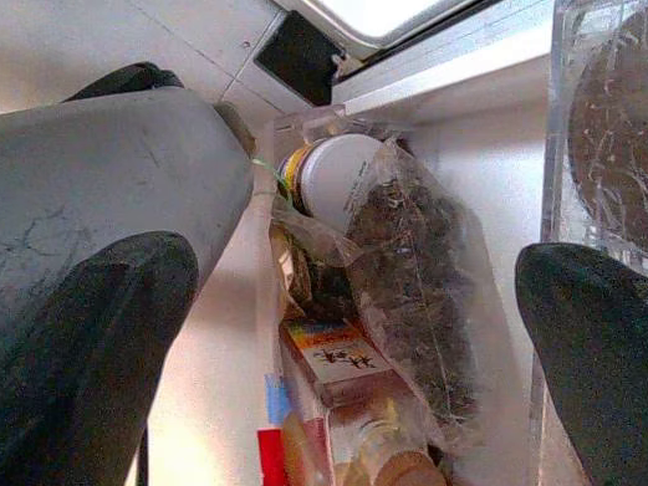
Operator: dist the surface at (x=608, y=440) to the surface at (x=44, y=61)?
[1] 560 millimeters [2] 1824 millimeters [3] 1011 millimeters
Robot: [1]
Operator: camera to the surface at (x=44, y=61) distance pls
[1] 484 millimeters [2] 241 millimeters
Robot: [1]
Operator: How much farther off is the surface at (x=249, y=59) than the surface at (x=149, y=153)?
[1] 343 millimeters [2] 230 millimeters
Robot: [1]
